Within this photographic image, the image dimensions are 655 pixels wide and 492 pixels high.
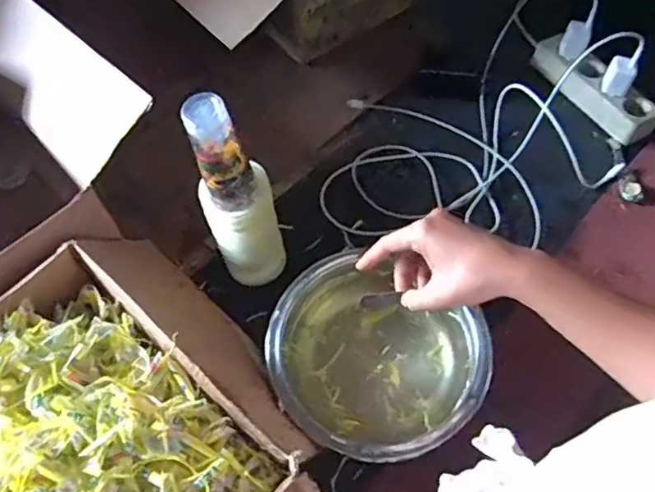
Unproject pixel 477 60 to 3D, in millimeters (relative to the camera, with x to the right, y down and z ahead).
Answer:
(259, -320, 1012)

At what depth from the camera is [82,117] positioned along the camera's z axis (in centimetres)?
66.9

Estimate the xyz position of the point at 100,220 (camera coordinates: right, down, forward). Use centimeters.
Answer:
(-25.1, -2.9, 64.7)

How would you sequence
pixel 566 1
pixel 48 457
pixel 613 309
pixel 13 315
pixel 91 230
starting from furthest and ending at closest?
pixel 566 1 > pixel 91 230 > pixel 13 315 > pixel 48 457 > pixel 613 309

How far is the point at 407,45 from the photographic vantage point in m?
0.973

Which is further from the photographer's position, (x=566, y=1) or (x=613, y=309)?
(x=566, y=1)

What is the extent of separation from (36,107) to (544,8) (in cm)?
72.2

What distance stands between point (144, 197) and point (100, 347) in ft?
0.874

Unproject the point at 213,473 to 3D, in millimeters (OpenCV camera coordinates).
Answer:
(-97, 194, 499)

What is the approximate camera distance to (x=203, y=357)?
22.51 inches

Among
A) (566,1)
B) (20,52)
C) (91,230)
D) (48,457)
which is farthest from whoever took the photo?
(566,1)

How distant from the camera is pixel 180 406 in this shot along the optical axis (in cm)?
53.6

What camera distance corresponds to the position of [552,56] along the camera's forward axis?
0.865m

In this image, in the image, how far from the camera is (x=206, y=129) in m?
0.527

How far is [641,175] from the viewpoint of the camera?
0.786 m

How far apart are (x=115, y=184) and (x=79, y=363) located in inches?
11.37

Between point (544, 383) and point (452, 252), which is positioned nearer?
point (452, 252)

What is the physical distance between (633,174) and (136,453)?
0.697 metres

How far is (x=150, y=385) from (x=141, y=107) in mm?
298

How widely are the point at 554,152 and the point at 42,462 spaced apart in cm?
66.9

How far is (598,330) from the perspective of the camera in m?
0.417

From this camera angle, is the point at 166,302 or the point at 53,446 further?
the point at 166,302

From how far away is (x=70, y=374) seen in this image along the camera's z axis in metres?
0.547
